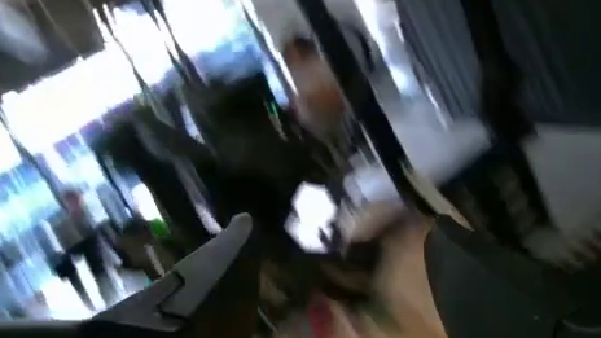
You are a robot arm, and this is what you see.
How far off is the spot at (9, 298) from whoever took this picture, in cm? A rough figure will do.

323 cm

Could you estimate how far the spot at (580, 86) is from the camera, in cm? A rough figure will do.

215 cm

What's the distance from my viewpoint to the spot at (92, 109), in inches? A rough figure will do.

133 in

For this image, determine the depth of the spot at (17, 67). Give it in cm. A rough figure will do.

345 cm

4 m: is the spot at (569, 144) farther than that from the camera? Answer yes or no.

No

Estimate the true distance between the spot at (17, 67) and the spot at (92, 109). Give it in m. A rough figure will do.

0.76 m

